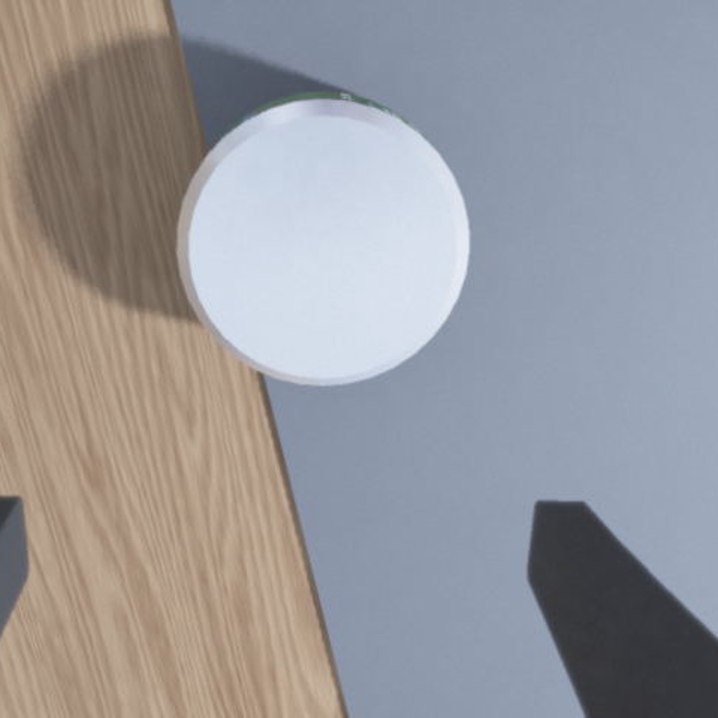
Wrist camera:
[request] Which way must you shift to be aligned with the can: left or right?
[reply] Going by the photo, right.
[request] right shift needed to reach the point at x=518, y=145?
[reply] yep
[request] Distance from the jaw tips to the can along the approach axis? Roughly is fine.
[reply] About 154 millimetres.
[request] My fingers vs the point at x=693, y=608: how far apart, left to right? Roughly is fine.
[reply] 154 millimetres to the right, roughly.
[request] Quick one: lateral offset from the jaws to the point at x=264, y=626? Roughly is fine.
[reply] Roughly 8 millimetres to the left.
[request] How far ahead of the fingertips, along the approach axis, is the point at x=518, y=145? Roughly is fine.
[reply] 187 millimetres forward.
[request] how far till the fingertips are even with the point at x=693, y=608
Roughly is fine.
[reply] 187 millimetres along the approach axis.
